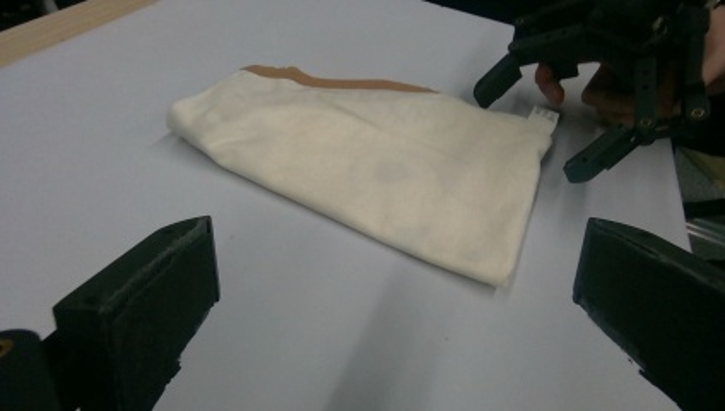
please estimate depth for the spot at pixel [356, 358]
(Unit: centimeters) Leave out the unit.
17.3
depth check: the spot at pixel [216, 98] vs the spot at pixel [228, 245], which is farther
spot at pixel [216, 98]
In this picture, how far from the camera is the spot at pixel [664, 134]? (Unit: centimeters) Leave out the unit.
21.9
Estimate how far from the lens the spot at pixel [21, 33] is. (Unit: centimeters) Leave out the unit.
35.3
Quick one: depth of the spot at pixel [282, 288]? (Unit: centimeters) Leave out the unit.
19.1
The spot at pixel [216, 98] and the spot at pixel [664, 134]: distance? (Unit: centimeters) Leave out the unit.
28.0
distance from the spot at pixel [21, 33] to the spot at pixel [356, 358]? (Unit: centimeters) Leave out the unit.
43.8
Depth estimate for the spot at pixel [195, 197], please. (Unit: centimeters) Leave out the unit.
22.3
